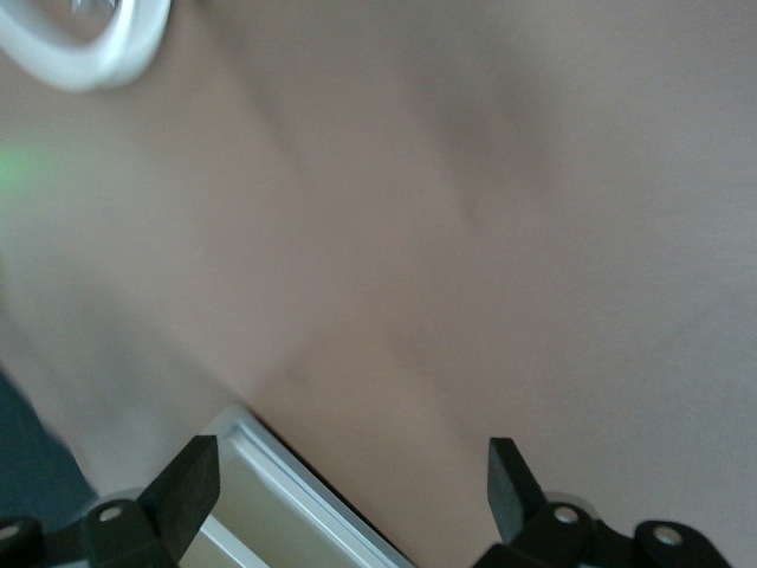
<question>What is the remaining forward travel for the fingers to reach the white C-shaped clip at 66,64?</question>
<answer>0.144 metres forward.</answer>
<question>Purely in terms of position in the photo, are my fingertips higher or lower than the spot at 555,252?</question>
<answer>In the photo, the fingertips appear lower than the spot at 555,252.</answer>
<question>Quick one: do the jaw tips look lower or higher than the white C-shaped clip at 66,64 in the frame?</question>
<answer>In the frame, the jaw tips appear lower than the white C-shaped clip at 66,64.</answer>
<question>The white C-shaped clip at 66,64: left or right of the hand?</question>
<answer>Confirmed: left.</answer>
